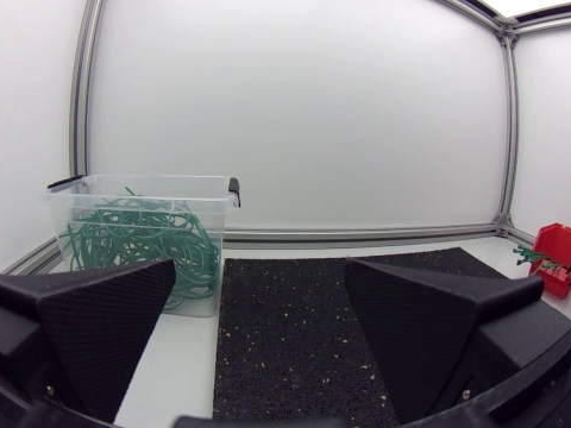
Operator: camera to the bin at (146, 184) distance pls
[A] 31.8 inches
[B] 9.1 inches
[C] 17.0 inches
[D] 59.4 inches
Robot: C
Operator: How far into the scene is the point at (440, 222), counting from the camera?
[A] 29.5 inches
[B] 48.0 inches
Robot: A
Operator: Depth check: is the point at (204, 186) in front of the point at (77, 234) from the camera's point of view?
[A] Yes
[B] No
Robot: B
Operator: Is the point at (252, 220) located more distant from the camera compared to the point at (220, 363)?
[A] No
[B] Yes
Robot: B
